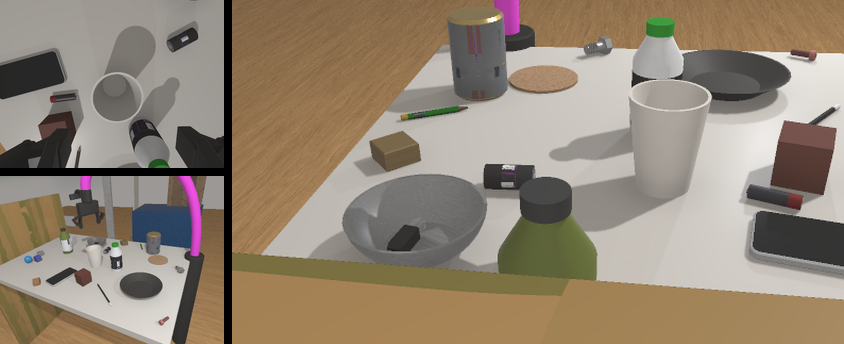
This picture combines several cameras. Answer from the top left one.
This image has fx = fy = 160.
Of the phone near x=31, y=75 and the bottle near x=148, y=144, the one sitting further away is the phone.
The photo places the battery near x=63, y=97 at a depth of 0.315m.
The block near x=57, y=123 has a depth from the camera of 0.286m.
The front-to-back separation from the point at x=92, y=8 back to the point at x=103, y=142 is 0.054m.
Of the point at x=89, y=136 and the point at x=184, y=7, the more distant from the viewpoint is the point at x=89, y=136.
